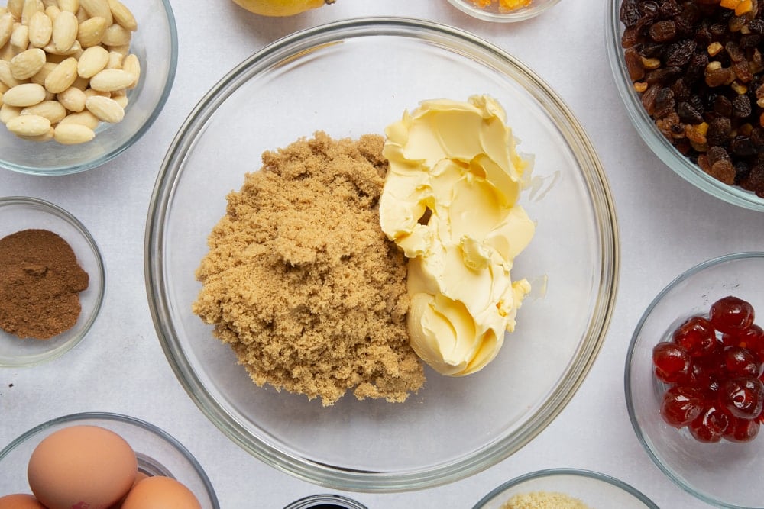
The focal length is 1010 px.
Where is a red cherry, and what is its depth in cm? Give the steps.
Position in the image: (731, 314)
Endpoints: (708, 316), (754, 314)
Apparent size = sqrt((754 - 708)^2 + (316 - 314)^2) = 46 px
Physical size: about 2.4 cm
Distance from the camera = focal length * physical size / apparent size = 1010 * 2.4 / 46 = 52.7 cm
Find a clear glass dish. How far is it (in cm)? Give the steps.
Position in the image: (354, 113)
Endpoints: (278, 40), (496, 460)
Apparent size = sqrt((496 - 278)^2 + (460 - 40)^2) = 473 px
Physical size: about 24.3 cm
Distance from the camera = focal length * physical size / apparent size = 1010 * 24.3 / 473 = 51.9 cm
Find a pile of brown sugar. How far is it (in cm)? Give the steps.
Position in the image: (312, 275)
Endpoints: (289, 145), (335, 401)
Apparent size = sqrt((335 - 289)^2 + (401 - 145)^2) = 260 px
Physical size: about 12.4 cm
Distance from the camera = focal length * physical size / apparent size = 1010 * 12.4 / 260 = 48.2 cm
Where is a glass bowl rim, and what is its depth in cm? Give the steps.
Position in the image: (315, 467)
Endpoints: (243, 62), (499, 459)
Apparent size = sqrt((499 - 243)^2 + (459 - 62)^2) = 472 px
Physical size: about 23.8 cm
Distance from the camera = focal length * physical size / apparent size = 1010 * 23.8 / 472 = 50.9 cm
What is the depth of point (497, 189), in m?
0.486
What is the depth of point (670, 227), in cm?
54.5
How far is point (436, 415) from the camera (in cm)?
51.4
